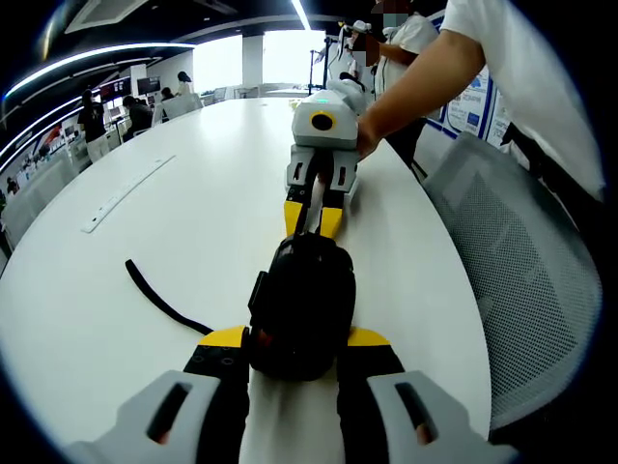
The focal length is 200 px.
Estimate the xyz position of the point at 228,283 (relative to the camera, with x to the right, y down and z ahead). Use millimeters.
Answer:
(-69, 44, 177)

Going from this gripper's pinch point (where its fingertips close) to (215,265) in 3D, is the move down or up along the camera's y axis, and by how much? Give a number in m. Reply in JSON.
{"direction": "up", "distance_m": 0.029}

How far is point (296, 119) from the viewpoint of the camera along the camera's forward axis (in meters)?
0.201

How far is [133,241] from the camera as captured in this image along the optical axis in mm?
204

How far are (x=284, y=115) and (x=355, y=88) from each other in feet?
2.330

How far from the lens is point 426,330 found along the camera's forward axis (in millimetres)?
148

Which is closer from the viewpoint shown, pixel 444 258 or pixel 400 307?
pixel 400 307

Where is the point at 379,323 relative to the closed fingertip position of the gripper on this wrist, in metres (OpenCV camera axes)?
(0.063, 0.017, 0.040)

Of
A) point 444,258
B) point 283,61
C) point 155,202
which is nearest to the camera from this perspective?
point 444,258

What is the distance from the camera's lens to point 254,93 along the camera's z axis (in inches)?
170.50

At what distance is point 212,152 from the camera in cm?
42.2

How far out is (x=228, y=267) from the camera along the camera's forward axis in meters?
0.191

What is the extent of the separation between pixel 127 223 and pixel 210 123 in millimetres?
654

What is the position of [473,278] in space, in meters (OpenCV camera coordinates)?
(0.243, 0.060, 0.208)

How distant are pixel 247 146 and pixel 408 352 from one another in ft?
1.632

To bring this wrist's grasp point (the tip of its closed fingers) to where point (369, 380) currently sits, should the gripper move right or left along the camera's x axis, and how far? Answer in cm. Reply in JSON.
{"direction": "right", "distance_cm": 2.0}

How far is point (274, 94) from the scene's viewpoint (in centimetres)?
307.6

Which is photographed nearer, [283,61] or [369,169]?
[369,169]

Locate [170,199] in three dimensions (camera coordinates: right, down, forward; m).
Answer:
(-0.212, -0.059, 0.274)

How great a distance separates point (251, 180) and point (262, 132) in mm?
318

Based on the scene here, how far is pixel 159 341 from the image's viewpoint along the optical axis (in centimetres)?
12.5

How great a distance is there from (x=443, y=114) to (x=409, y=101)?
2.196 metres

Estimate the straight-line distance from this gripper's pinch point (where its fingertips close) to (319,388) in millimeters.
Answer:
51

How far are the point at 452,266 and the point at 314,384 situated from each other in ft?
0.693

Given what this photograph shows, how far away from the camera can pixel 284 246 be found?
0.314 ft

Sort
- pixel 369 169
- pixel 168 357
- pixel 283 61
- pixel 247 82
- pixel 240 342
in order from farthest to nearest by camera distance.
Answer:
pixel 247 82, pixel 283 61, pixel 369 169, pixel 168 357, pixel 240 342

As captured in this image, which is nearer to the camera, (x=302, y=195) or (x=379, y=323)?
(x=379, y=323)
